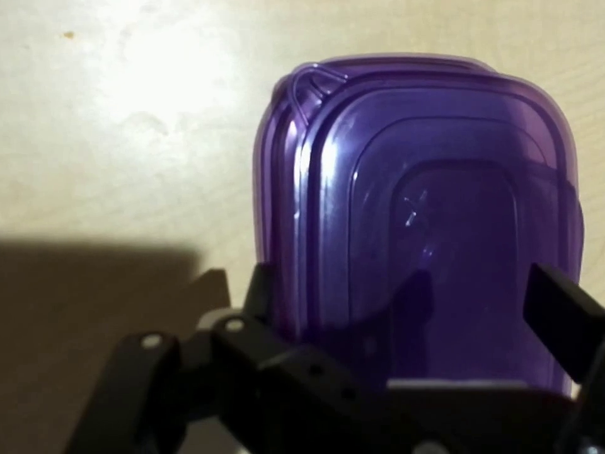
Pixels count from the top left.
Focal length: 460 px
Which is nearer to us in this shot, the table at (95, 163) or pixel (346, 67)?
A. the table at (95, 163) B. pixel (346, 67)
A
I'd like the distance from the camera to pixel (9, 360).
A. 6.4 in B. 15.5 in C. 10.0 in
A
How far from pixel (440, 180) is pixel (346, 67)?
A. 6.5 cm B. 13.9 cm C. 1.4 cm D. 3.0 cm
A
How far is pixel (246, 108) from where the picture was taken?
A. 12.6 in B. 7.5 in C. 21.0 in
B
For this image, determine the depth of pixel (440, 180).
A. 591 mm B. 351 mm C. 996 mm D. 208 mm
D
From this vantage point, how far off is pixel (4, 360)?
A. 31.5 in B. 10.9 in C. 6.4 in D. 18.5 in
C
